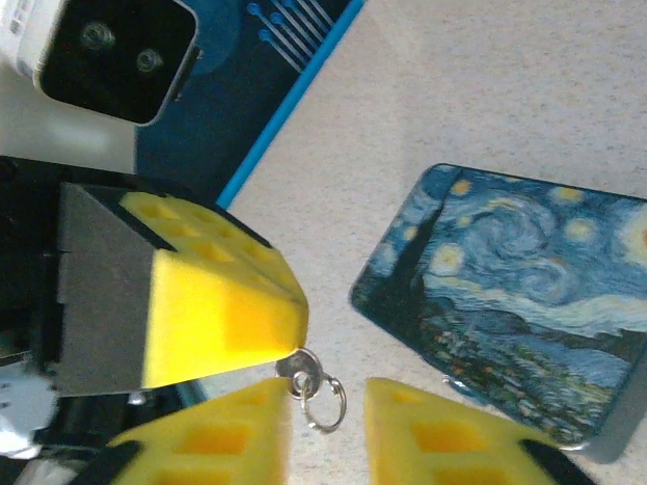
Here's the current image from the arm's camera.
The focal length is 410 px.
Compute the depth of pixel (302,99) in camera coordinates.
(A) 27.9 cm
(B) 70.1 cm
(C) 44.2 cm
(B)
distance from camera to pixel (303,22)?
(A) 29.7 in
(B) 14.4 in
(A)
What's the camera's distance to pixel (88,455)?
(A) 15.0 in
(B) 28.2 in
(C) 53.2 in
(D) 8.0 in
(A)
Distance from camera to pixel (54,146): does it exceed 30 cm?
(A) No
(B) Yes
(A)
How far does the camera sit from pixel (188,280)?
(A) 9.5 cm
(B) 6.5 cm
(A)
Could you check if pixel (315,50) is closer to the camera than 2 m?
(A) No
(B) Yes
(B)
